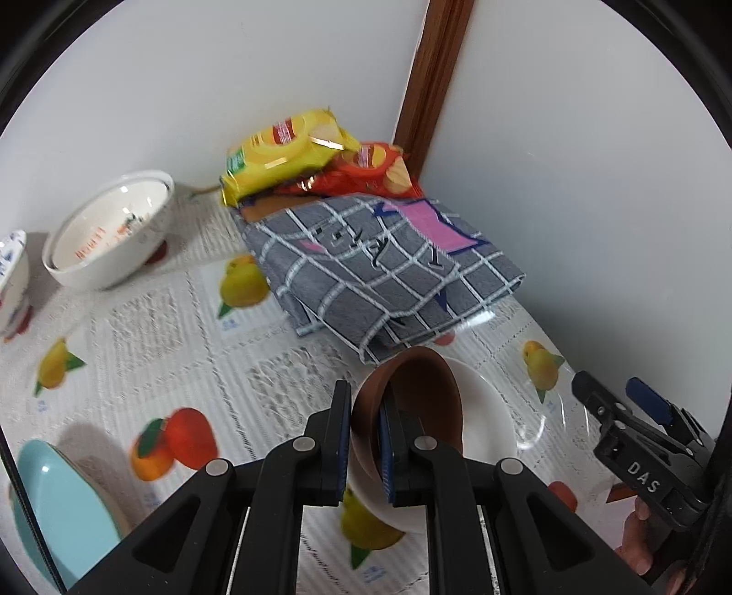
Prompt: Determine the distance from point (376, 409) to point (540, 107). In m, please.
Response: 0.478 m.

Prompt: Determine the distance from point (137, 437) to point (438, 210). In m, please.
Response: 0.412 m.

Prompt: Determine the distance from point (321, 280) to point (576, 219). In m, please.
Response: 0.390 m.

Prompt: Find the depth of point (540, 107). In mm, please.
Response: 272 mm.

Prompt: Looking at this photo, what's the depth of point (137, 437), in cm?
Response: 15.7 cm.

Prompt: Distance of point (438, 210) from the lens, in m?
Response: 0.343 m.

